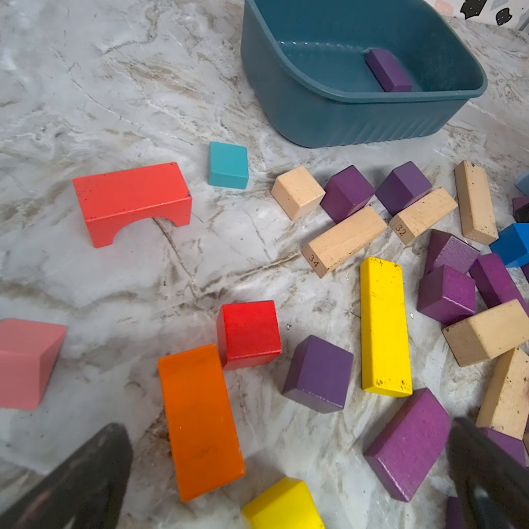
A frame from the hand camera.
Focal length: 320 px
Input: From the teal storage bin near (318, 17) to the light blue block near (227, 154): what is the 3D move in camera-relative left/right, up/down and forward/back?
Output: Left by 7.6 cm; down by 16.9 cm; back by 10.6 cm
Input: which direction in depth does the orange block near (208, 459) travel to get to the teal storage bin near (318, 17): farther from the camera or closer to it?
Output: Farther
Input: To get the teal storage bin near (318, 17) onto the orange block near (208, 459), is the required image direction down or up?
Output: Down
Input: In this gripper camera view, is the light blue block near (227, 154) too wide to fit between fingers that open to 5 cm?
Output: No
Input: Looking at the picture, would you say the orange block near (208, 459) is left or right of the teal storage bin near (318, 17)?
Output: Left
